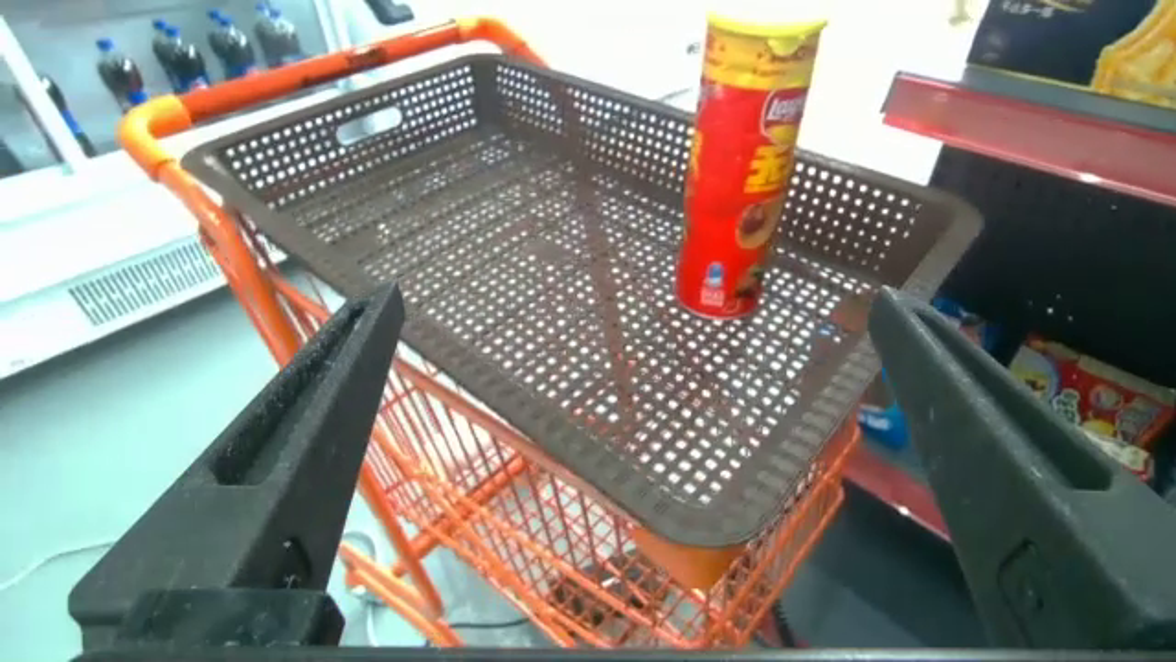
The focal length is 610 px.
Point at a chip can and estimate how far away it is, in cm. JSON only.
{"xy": [746, 166], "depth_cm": 35.4}
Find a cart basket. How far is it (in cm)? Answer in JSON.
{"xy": [460, 111], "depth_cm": 64.7}
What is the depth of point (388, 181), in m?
0.58
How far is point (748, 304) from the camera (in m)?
0.43
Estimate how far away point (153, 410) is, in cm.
133.4
